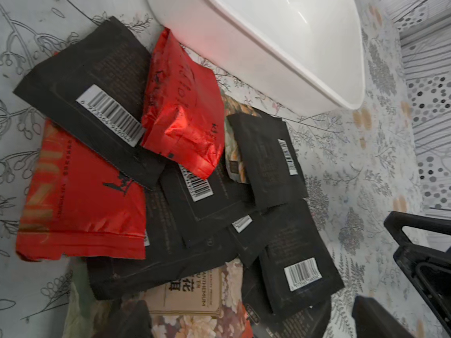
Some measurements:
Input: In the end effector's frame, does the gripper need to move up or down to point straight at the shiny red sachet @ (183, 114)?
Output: up
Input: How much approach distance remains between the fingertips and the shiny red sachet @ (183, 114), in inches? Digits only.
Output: 3.6
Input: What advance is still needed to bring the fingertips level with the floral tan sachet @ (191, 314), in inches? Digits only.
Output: 1.3
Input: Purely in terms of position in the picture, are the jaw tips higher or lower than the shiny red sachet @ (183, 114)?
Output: lower
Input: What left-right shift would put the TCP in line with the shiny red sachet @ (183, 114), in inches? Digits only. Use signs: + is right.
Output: -1.5
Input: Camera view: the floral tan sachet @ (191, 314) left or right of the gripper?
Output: left
